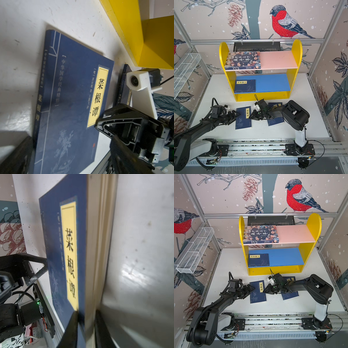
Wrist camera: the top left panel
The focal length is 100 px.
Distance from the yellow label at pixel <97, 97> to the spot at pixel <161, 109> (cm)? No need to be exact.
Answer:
71 cm
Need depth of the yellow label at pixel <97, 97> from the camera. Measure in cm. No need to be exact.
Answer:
17 cm
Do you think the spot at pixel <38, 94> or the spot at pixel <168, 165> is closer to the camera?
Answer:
the spot at pixel <38, 94>
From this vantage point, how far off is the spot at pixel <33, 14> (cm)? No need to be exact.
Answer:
7 cm
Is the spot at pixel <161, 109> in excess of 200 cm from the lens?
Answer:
no
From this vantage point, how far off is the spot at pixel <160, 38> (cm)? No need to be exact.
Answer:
45 cm
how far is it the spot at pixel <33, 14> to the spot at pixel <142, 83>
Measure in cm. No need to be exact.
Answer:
19 cm
